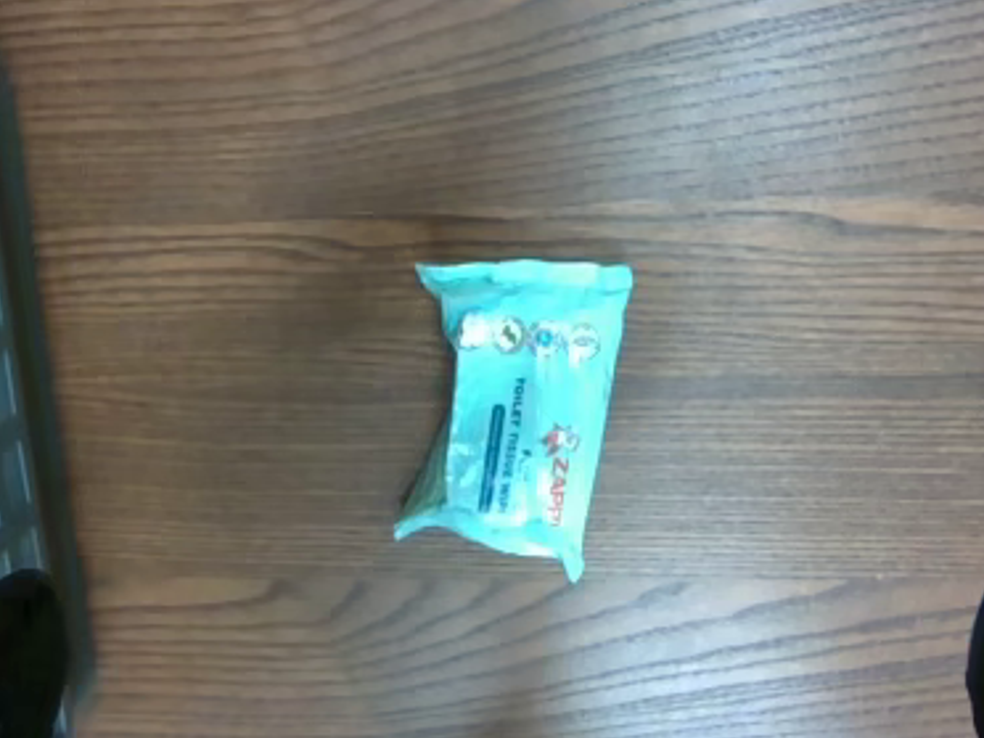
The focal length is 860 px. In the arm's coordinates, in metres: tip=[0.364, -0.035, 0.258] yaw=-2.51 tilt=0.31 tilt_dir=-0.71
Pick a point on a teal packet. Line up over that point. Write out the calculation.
Teal packet: pixel (533, 313)
Going straight down, the gripper lands at: (549, 303)
Offset right in the picture ≈ -0.007 m
Offset up in the picture ≈ -0.004 m
Picture right, in the arm's axes = (cos(yaw), sin(yaw)) = (cos(-2.51), sin(-2.51)) = (-0.807, -0.590)
Picture up, in the arm's axes = (-sin(yaw), cos(yaw)) = (0.590, -0.807)
Move = offset right * picture right + offset up * picture up = -0.007 * (-0.807, -0.590) + (-0.004) * (0.590, -0.807) = (0.003, 0.007) m
New position = tip + move = (0.364, -0.035) + (0.003, 0.007) = (0.367, -0.028) m
Length of the move = sqrt(0.003^2 + 0.007^2) = 0.008 m
Lined up before moving (within 0.02 m)? 0.008 < 0.02, so yes
